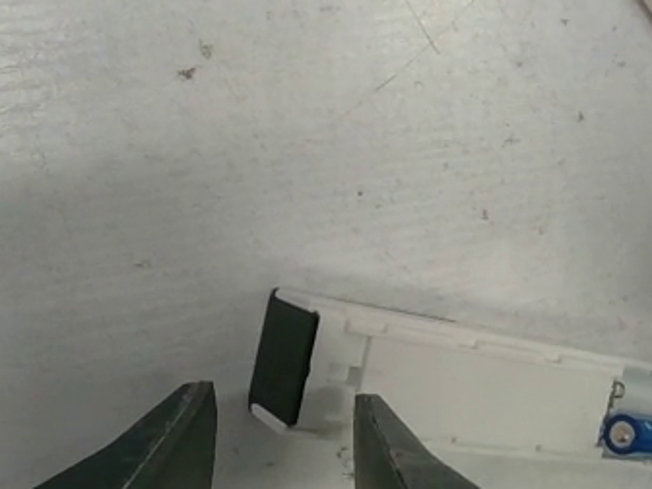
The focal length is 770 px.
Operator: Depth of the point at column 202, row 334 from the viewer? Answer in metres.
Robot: 0.167
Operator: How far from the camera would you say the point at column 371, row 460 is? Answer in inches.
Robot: 4.3
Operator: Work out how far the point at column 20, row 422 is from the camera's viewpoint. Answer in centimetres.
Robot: 15.1
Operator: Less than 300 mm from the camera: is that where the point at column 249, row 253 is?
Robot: Yes.
